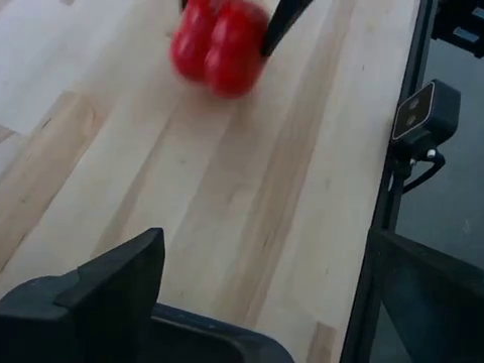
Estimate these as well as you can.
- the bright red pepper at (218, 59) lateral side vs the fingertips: Left
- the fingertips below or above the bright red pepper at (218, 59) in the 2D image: Below
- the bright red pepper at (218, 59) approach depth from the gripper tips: 142 mm
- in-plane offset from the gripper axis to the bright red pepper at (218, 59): Left 24 mm, then up 60 mm
